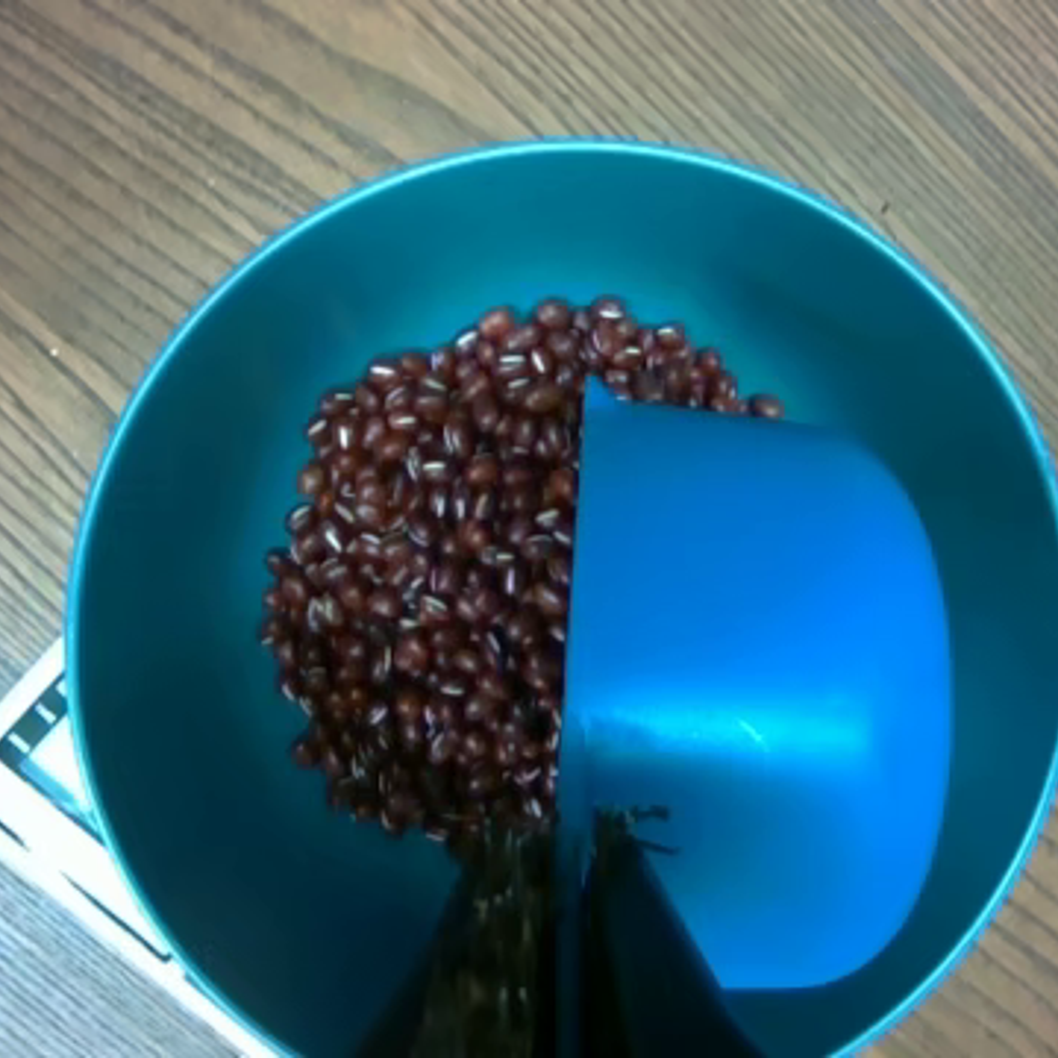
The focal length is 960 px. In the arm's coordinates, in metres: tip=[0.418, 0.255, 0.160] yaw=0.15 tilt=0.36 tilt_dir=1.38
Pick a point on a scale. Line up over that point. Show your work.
Scale: pixel (13, 774)
Where the gripper would land: (522, 652)
Gap right in the image ≈ -0.122 m
Gap up in the image ≈ -0.039 m
Image right, in the arm's axes = (cos(yaw), sin(yaw)) = (cos(0.15), sin(0.15)) = (0.989, 0.149)
Image up, in the arm's axes = (-sin(yaw), cos(yaw)) = (-0.149, 0.989)
Move = gap right * image right + gap up * image up = -0.122 * (0.989, 0.149) + (-0.039) * (-0.149, 0.989) = (-0.115, -0.057) m
Goal = tip + move = (0.418, 0.255) + (-0.115, -0.057) = (0.303, 0.198) m
Length of the move = sqrt((-0.115)^2 + (-0.057)^2) = 0.128 m
Lined up already (within 0.02 m)? 0.128 >= 0.02, so no
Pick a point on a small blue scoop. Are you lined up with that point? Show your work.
Small blue scoop: pixel (756, 650)
Where the gripper would land: (522, 652)
Gap right in the image ≈ 0.019 m
Gap up in the image ≈ 0.020 m
Image right, in the arm's axes = (cos(yaw), sin(yaw)) = (cos(0.15), sin(0.15)) = (0.989, 0.149)
Image up, in the arm's axes = (-sin(yaw), cos(yaw)) = (-0.149, 0.989)
Move = gap right * image right + gap up * image up = 0.019 * (0.989, 0.149) + 0.020 * (-0.149, 0.989) = (0.016, 0.023) m
Goal = tip + move = (0.418, 0.255) + (0.016, 0.023) = (0.434, 0.278) m
Length of the move = sqrt(0.016^2 + 0.023^2) = 0.028 m
Lined up (within 0.02 m)? 0.028 >= 0.02, so no
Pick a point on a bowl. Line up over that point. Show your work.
Bowl: pixel (292, 900)
Where the gripper would land: (522, 652)
Gap right in the image ≈ -0.044 m
Gap up in the image ≈ -0.045 m
Image right, in the arm's axes = (cos(yaw), sin(yaw)) = (cos(0.15), sin(0.15)) = (0.989, 0.149)
Image up, in the arm's axes = (-sin(yaw), cos(yaw)) = (-0.149, 0.989)
Move = gap right * image right + gap up * image up = -0.044 * (0.989, 0.149) + (-0.045) * (-0.149, 0.989) = (-0.037, -0.051) m
Goal = tip + move = (0.418, 0.255) + (-0.037, -0.051) = (0.381, 0.204) m
Length of the move = sqrt((-0.037)^2 + (-0.051)^2) = 0.063 m
Lined up already (within 0.02 m)? 0.063 >= 0.02, so no
